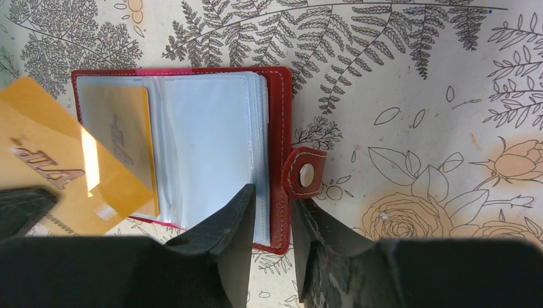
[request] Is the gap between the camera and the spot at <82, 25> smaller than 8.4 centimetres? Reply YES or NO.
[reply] NO
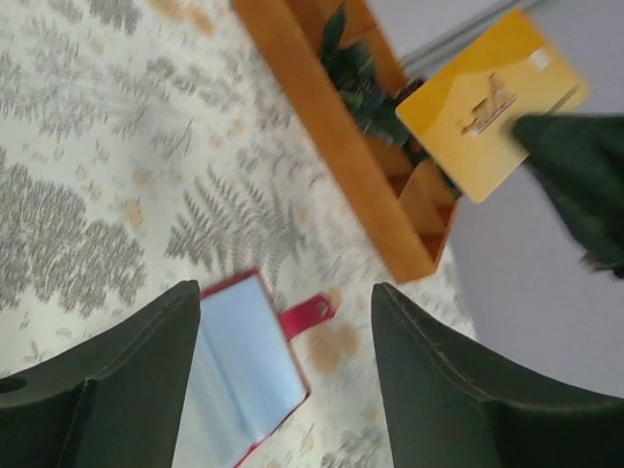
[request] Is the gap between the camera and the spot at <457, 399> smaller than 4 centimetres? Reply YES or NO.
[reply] NO
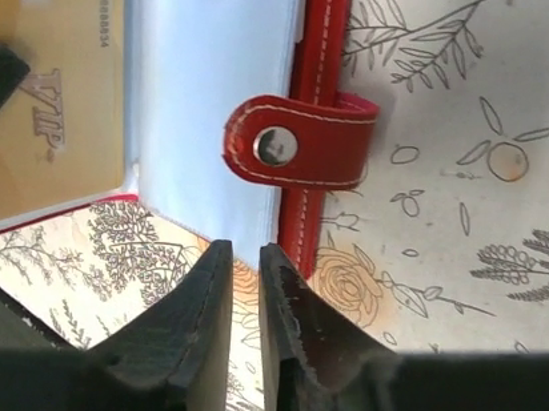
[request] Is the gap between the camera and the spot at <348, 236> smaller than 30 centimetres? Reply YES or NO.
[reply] YES
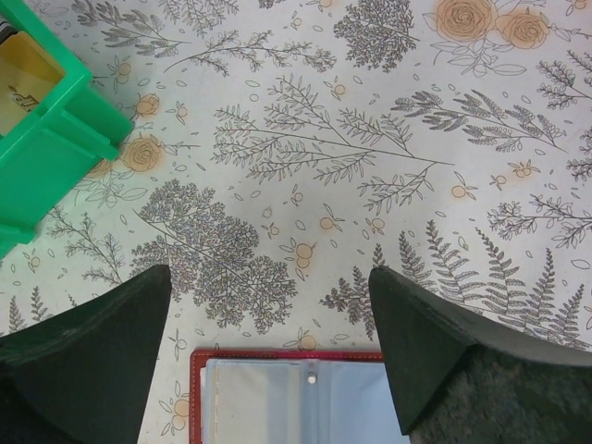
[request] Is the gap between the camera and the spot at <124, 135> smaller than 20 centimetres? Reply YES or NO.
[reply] NO
